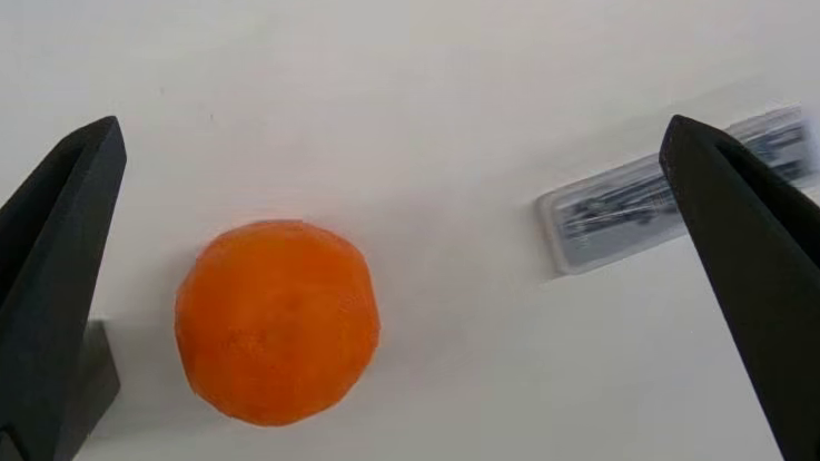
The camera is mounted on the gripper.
Input: How wide is the orange at 276,309, for grasping purposes?
1) 69 mm
2) 104 mm
Output: 1
